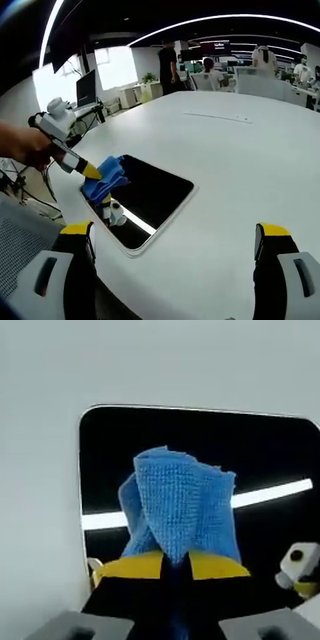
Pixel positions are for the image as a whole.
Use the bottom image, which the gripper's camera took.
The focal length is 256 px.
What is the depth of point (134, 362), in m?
0.21
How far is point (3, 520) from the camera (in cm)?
11.7
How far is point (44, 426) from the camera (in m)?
0.15
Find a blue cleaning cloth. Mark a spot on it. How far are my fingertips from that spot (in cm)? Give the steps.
Where the fingertips would meet: pixel (165, 546), depth ≈ 12.4 cm
Blue cleaning cloth: pixel (178, 507), depth ≈ 12.4 cm
Forward = object depth - fingertip depth = 12.4 - 12.4 = 0.0 cm
Right of the fingertips ≈ 0.7 cm
Down from the fingertips ≈ -2.1 cm
Total distance = sqrt(forward^2 + right^2 + down^2) = sqrt(0.0^2 + 0.7^2 + (-2.1)^2) = 2.2 cm
